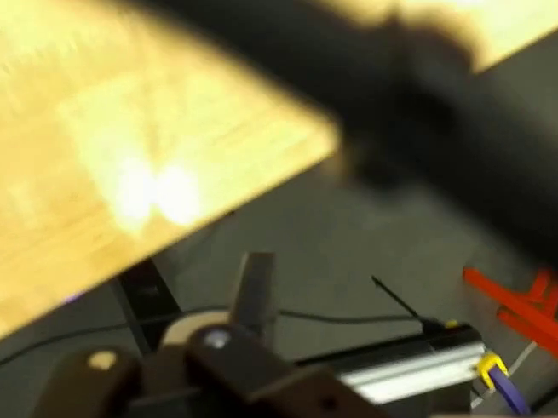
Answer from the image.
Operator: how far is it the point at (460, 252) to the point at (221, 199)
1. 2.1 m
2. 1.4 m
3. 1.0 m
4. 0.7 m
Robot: 1. 2.1 m
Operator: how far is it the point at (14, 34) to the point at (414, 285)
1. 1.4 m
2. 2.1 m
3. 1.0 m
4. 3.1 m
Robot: 2. 2.1 m
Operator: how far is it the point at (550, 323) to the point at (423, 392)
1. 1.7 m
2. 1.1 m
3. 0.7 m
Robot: 1. 1.7 m
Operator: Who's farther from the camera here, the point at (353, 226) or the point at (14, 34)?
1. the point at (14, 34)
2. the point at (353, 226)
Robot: 2. the point at (353, 226)
